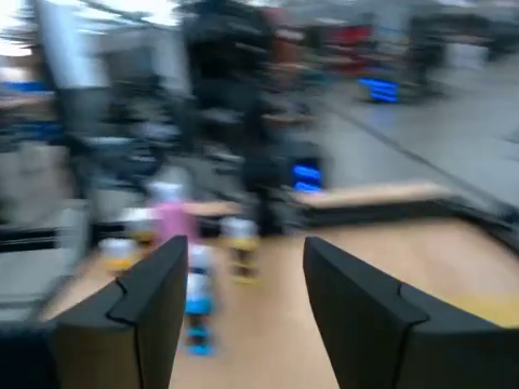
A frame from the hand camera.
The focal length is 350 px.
From the fingertips, how far forward (along the gripper axis) is the white cap at (116, 247)?
A. 28.8 inches
B. 14.0 inches
C. 9.8 inches
D. 20.1 inches
B
How much lateral travel brings the tool tip in line with the white cap at (116, 247)?
A. 6.2 inches left
B. 6.2 inches right
A
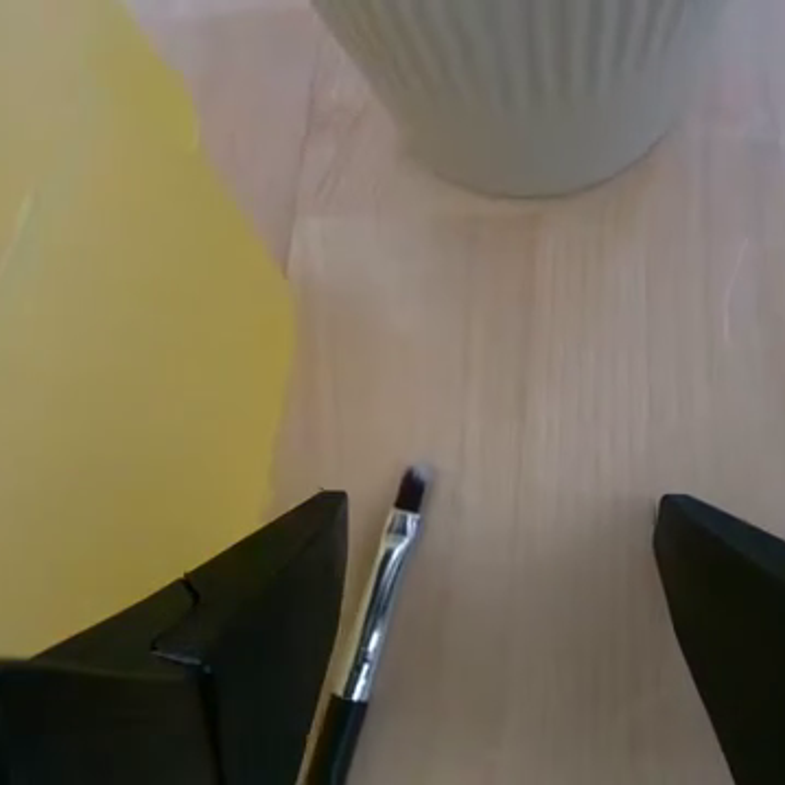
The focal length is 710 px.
From the fingertips, how far forward (along the gripper axis) is the ribbed pale cup at (528, 88)? (in inches)
0.7 inches.
